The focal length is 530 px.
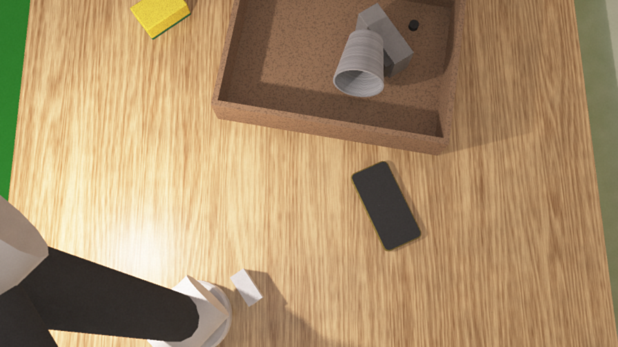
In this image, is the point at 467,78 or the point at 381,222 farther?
the point at 467,78

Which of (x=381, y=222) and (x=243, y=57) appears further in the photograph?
(x=243, y=57)

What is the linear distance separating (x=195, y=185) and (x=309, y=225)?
0.695ft

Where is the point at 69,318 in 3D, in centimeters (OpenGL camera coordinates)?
(-20.7, -12.6, -45.9)

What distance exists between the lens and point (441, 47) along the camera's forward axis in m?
0.989

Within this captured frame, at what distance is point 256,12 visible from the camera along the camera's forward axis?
1.001 metres

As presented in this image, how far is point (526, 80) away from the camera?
979 millimetres

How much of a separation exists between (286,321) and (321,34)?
1.709 feet

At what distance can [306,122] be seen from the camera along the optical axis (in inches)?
35.12

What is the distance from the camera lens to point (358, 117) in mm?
958

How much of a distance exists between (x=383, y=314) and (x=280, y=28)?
55.0 centimetres

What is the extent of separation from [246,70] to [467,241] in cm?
49.8

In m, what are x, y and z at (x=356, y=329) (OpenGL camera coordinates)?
(0.080, -0.260, -0.883)

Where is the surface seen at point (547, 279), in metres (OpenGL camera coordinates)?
(0.405, -0.180, -0.903)

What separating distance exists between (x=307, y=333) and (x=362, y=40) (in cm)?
49.4

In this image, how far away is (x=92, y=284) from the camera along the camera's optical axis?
478 mm

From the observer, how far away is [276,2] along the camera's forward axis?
3.299 ft

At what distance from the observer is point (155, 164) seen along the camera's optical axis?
0.940m

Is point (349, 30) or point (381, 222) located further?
point (349, 30)

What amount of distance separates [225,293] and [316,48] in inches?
18.54

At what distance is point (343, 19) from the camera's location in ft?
3.278
